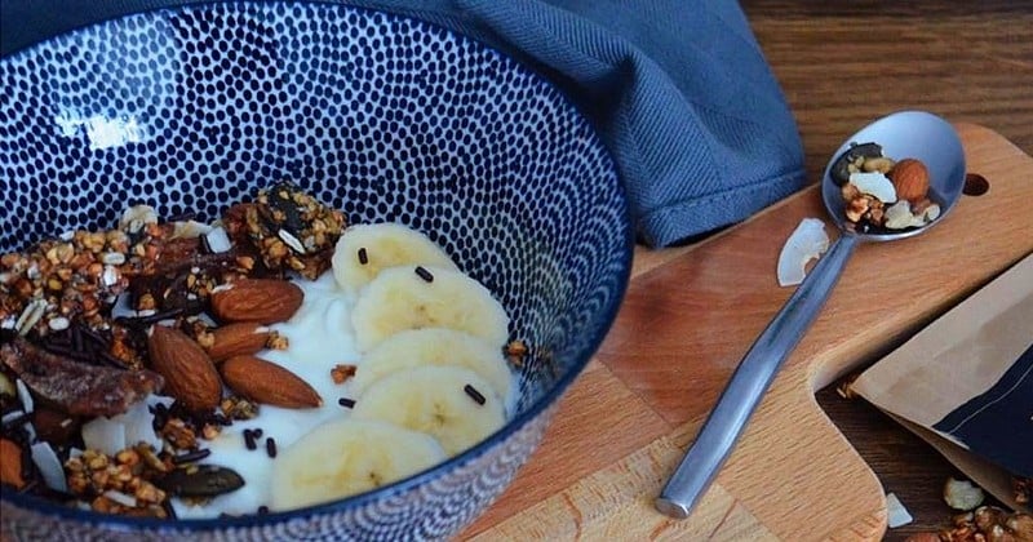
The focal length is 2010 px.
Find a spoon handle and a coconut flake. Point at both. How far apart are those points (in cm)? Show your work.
Spoon handle: pixel (752, 382), depth ≈ 49.4 cm
Coconut flake: pixel (124, 429), depth ≈ 46.3 cm
Difference in the image plane ≈ 14.9 cm
Depth difference = 49.4 - 46.3 = 3.1 cm
Total distance = √(difference in the image plane² + depth difference²) = √(14.9² + 3.1²) = 15.2 cm
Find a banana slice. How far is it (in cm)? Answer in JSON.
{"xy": [349, 461], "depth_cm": 45.4}
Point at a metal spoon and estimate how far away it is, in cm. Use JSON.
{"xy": [811, 297], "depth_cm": 52.1}
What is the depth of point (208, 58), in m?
0.519
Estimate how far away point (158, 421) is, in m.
0.468
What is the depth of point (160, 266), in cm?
50.0
